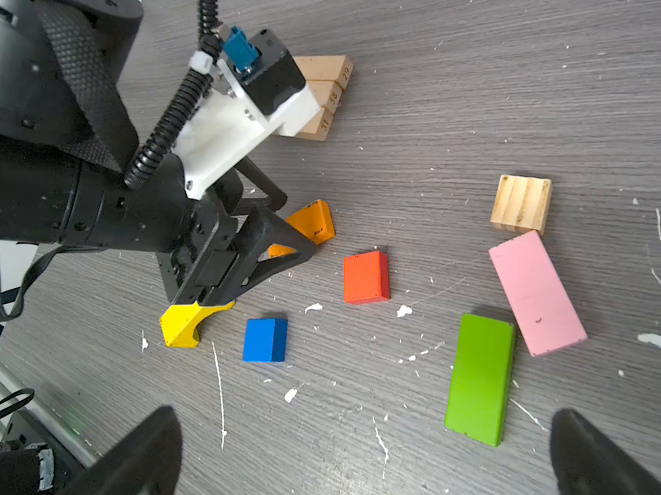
lateral gap to the tan cube: 9.5 cm to the right.
TCP to the tan cube along tool axis: 14.3 cm.
